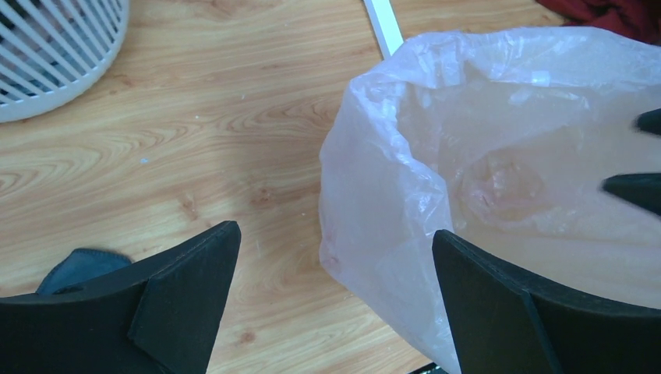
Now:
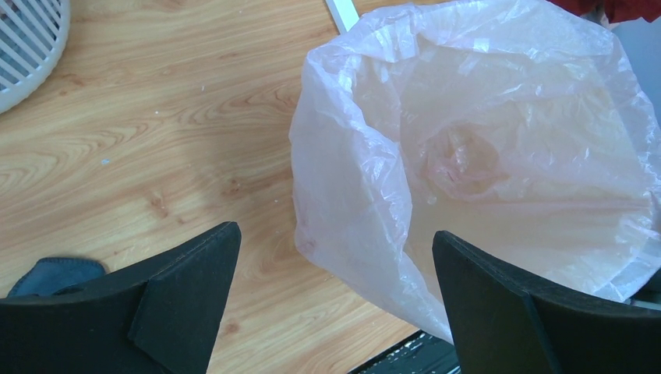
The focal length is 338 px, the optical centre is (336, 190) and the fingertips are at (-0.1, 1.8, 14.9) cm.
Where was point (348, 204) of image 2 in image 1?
[385, 235]
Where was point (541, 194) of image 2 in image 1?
[586, 231]
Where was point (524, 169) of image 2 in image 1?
[572, 201]
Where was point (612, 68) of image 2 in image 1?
out of view
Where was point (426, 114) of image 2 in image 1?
[470, 138]
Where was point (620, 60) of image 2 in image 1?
out of view
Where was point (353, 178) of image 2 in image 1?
[393, 209]
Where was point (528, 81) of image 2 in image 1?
[588, 111]
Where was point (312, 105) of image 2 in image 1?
[355, 133]
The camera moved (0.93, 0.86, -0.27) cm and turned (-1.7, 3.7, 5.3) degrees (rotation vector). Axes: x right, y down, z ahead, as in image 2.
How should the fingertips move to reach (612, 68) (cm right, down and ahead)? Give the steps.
Same point in image 1: out of view, so can't triangulate
Depth: about 23.5 cm
Right of the camera: about 19.5 cm
Down from the camera: about -8.6 cm
From the fingertips = (right, down, depth) - fingertips = (19.5, -8.6, 23.5) - (-0.1, 1.8, 14.9) = (19.6, -10.4, 8.6) cm
Between the fingers? no
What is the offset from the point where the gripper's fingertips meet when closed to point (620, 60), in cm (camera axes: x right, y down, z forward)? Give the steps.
Same point in image 1: out of view, so can't triangulate
Depth: about 23.3 cm
Right of the camera: about 19.9 cm
Down from the camera: about -9.1 cm
From the fingertips = (right, down, depth) - fingertips = (19.9, -9.1, 23.3) - (-0.1, 1.8, 14.9) = (20.0, -10.9, 8.4) cm
Between the fingers? no
